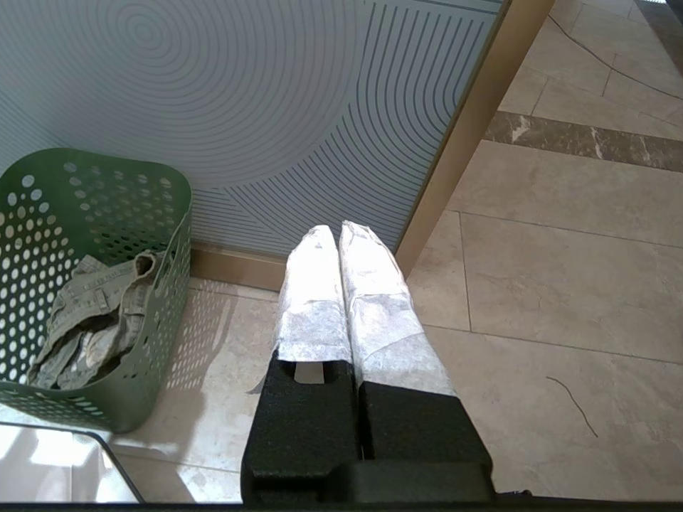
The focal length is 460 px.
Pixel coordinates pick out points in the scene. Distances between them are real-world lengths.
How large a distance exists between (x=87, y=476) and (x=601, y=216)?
1.32 meters

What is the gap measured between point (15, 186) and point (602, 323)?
1.19 m

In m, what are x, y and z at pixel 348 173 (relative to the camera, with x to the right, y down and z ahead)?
(0.009, -0.122, 0.688)

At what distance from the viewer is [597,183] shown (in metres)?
1.38

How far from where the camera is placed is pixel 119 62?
55.4 cm

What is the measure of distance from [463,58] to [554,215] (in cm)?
86.7

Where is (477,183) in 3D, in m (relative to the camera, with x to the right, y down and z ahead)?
(0.371, -0.199, 1.300)

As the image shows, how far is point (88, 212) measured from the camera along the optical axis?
79.6cm

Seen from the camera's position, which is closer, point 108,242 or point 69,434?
point 69,434

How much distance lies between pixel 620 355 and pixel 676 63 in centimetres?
148.9

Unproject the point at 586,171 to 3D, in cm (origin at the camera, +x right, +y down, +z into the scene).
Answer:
(71.3, -24.9, 140.7)

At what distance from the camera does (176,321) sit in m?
0.81

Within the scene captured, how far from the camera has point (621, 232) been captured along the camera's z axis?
1269mm

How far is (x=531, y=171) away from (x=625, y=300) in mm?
434

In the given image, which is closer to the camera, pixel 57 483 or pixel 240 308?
pixel 57 483

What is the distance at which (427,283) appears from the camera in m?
1.07

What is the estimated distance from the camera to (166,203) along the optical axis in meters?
0.76

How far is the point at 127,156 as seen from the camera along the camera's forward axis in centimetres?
69.8

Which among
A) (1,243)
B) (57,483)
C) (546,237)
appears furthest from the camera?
(546,237)

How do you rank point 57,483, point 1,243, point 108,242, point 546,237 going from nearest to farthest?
point 57,483 < point 1,243 < point 108,242 < point 546,237

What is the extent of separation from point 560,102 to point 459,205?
0.69m

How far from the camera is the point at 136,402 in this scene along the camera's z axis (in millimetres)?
669

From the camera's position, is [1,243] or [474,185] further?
[474,185]
